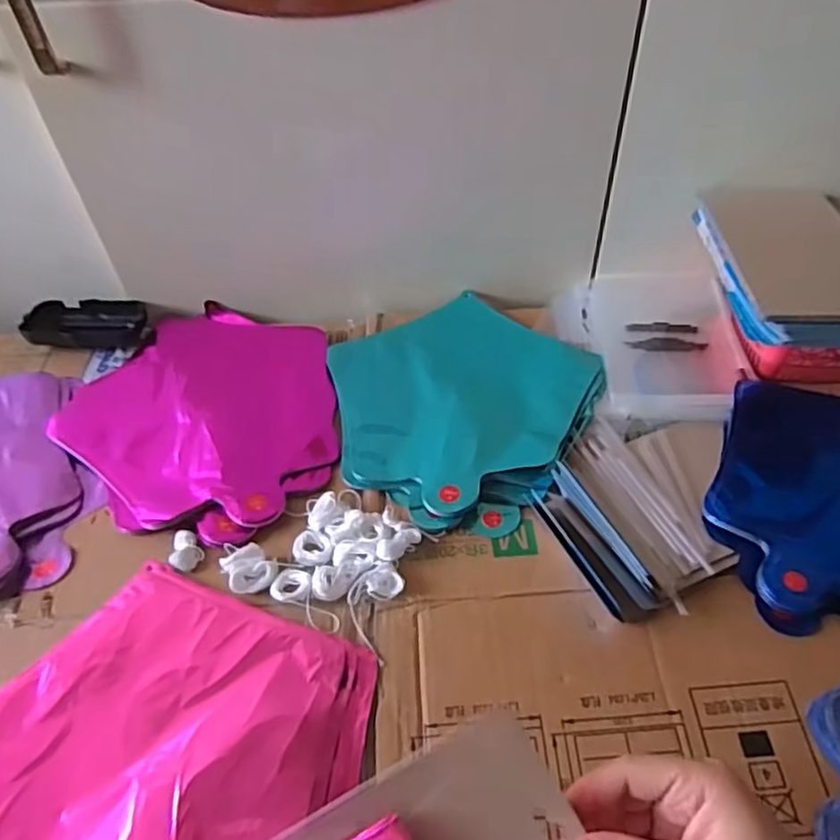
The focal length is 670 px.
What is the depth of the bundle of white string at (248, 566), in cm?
47.3
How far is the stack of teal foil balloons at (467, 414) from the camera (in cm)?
58.2
